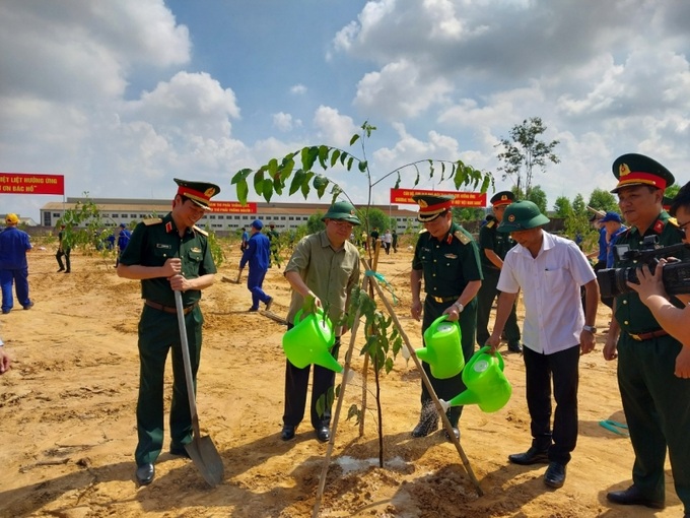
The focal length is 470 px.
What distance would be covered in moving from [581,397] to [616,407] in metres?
0.34

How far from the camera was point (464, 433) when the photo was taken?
3805 mm

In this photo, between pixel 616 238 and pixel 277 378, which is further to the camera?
pixel 277 378

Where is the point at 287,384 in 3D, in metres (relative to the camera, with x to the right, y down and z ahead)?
(-0.45, 0.98, 3.68)

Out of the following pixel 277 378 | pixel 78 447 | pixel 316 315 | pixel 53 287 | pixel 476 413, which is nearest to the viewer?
pixel 316 315

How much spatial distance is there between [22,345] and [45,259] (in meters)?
18.7

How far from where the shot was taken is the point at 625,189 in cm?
257

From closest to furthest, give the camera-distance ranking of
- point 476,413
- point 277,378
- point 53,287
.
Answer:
point 476,413 → point 277,378 → point 53,287

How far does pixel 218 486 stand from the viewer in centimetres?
300

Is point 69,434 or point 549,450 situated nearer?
point 549,450

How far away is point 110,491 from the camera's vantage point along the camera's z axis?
2.95 meters

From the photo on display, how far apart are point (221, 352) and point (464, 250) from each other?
4144 millimetres

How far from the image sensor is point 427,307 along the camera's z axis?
377 cm

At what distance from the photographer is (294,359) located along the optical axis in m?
2.80

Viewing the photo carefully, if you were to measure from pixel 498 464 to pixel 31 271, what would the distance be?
18.3 meters

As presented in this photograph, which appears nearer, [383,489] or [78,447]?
[383,489]

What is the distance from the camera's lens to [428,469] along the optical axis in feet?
10.3

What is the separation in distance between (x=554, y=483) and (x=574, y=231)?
1745 cm

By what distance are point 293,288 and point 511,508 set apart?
6.49ft

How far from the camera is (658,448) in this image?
2.64 meters

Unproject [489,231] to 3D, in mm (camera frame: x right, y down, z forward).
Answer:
(1905, -368, 6180)

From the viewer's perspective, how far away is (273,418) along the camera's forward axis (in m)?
4.13

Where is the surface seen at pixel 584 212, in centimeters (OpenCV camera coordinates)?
(1198, -231, 2342)
